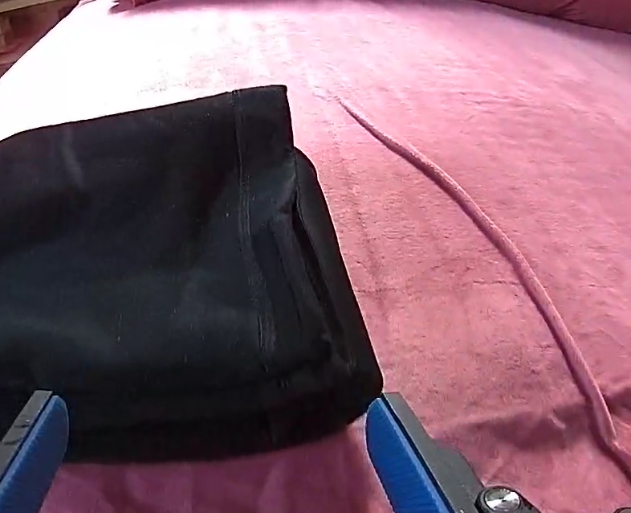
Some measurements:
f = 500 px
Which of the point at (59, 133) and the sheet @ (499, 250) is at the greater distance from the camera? the sheet @ (499, 250)
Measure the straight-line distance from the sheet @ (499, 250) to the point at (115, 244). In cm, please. 26.2 centimeters
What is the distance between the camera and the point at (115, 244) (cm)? 24.9 centimeters
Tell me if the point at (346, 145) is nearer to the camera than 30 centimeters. no
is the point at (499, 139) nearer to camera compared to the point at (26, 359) no
